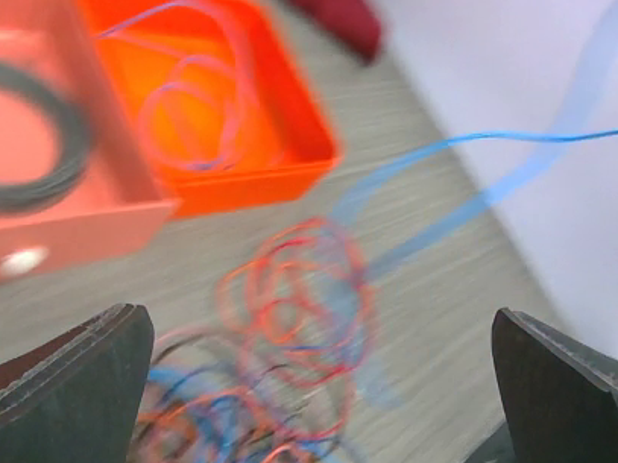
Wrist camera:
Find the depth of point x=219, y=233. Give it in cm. Depth: 47.6 centimeters.
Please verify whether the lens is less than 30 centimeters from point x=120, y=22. No
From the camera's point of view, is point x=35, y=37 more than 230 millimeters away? Yes
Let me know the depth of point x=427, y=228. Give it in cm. Looks like 64.1 centimeters.
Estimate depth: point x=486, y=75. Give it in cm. 74.9 centimeters.
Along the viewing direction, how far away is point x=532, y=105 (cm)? Roughly 71.7 centimeters.
